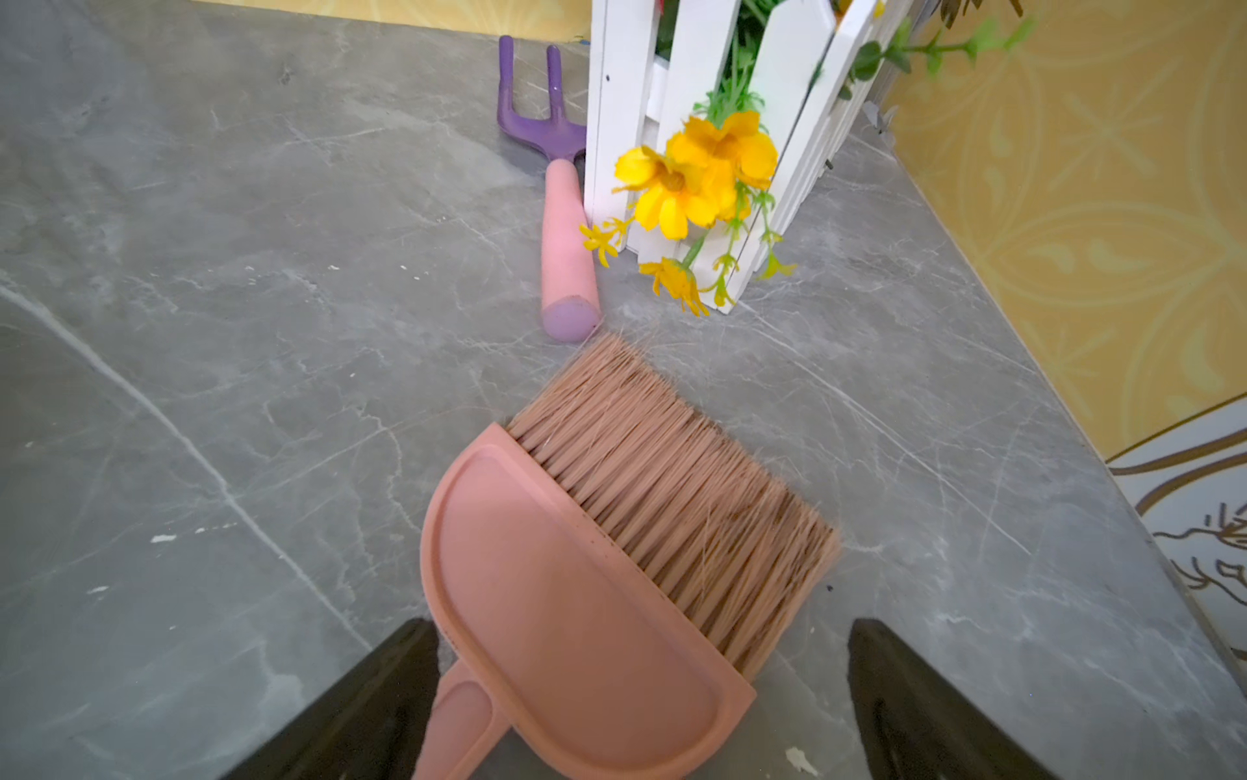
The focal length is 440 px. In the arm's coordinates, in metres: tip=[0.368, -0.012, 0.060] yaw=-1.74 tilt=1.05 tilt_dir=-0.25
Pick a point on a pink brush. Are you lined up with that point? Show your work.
Pink brush: pixel (586, 607)
Going straight down, the gripper lands at: (606, 659)
Gap right in the image ≈ -0.007 m
Gap up in the image ≈ 0.013 m
Image right, in the arm's axes = (cos(yaw), sin(yaw)) = (cos(-1.74), sin(-1.74)) = (-0.168, -0.986)
Image up, in the arm's axes = (-sin(yaw), cos(yaw)) = (0.986, -0.168)
Move = gap right * image right + gap up * image up = -0.007 * (-0.168, -0.986) + 0.013 * (0.986, -0.168) = (0.014, 0.005) m
Goal = tip + move = (0.368, -0.012) + (0.014, 0.005) = (0.382, -0.007) m
Distance to move = sqrt(0.014^2 + 0.005^2) = 0.015 m
Lined up (within 0.02 m)? 0.015 < 0.02, so yes
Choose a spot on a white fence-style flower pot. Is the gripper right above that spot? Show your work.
White fence-style flower pot: pixel (675, 101)
Going straight down, the gripper lands at: (606, 659)
Gap right in the image ≈ 0.012 m
Gap up in the image ≈ 0.167 m
Image right, in the arm's axes = (cos(yaw), sin(yaw)) = (cos(-1.74), sin(-1.74)) = (-0.168, -0.986)
Image up, in the arm's axes = (-sin(yaw), cos(yaw)) = (0.986, -0.168)
Move = gap right * image right + gap up * image up = 0.012 * (-0.168, -0.986) + 0.167 * (0.986, -0.168) = (0.163, -0.040) m
Goal = tip + move = (0.368, -0.012) + (0.163, -0.040) = (0.531, -0.052) m
Distance to move = sqrt(0.163^2 + (-0.040)^2) = 0.168 m
Lined up (within 0.02 m)? 0.168 >= 0.02, so no
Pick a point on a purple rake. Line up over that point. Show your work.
Purple rake: pixel (558, 136)
Going straight down, the gripper lands at: (606, 659)
Gap right in the image ≈ -0.041 m
Gap up in the image ≈ 0.257 m
Image right, in the arm's axes = (cos(yaw), sin(yaw)) = (cos(-1.74), sin(-1.74)) = (-0.168, -0.986)
Image up, in the arm's axes = (-sin(yaw), cos(yaw)) = (0.986, -0.168)
Move = gap right * image right + gap up * image up = -0.041 * (-0.168, -0.986) + 0.257 * (0.986, -0.168) = (0.260, -0.003) m
Goal = tip + move = (0.368, -0.012) + (0.260, -0.003) = (0.628, -0.015) m
Distance to move = sqrt(0.260^2 + (-0.003)^2) = 0.260 m
Lined up to begin with (within 0.02 m)? 0.260 >= 0.02, so no
